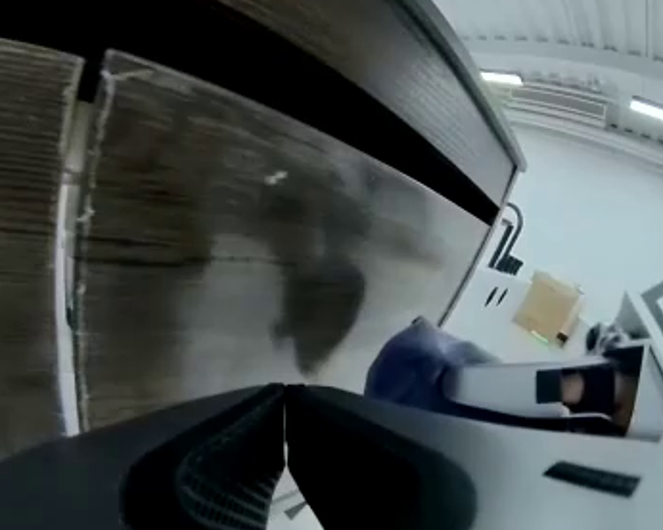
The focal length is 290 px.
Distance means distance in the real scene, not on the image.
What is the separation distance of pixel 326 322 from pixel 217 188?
0.121 m

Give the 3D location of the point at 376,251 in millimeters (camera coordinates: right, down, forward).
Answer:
(30, -9, 192)

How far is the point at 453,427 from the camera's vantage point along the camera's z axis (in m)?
0.071

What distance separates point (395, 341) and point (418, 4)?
0.201 metres

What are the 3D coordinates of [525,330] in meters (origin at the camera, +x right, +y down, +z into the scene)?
(2.249, 0.755, 3.118)

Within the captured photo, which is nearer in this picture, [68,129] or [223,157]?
[68,129]

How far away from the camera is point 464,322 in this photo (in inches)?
45.02

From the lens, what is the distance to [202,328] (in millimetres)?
128

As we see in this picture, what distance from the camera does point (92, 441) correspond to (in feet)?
0.171

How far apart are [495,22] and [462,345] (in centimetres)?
382.3

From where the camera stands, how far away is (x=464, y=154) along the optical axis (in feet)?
0.684

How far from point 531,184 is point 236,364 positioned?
15.613ft

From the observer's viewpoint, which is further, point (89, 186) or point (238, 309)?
point (238, 309)

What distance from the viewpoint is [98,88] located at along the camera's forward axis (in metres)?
0.059

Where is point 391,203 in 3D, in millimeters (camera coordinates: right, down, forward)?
(38, -38, 180)

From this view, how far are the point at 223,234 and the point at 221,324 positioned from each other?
49 mm

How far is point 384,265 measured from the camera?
207 millimetres

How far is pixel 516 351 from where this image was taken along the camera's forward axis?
96.64 inches

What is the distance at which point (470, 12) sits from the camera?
7.877 feet

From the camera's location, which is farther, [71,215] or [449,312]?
[449,312]

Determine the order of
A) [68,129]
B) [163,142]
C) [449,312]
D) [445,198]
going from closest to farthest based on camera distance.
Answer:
[68,129] → [163,142] → [445,198] → [449,312]

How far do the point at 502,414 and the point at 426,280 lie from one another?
13.5cm

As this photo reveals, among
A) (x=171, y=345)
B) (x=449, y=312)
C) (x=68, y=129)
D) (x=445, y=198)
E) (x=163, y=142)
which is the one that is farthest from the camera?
(x=449, y=312)
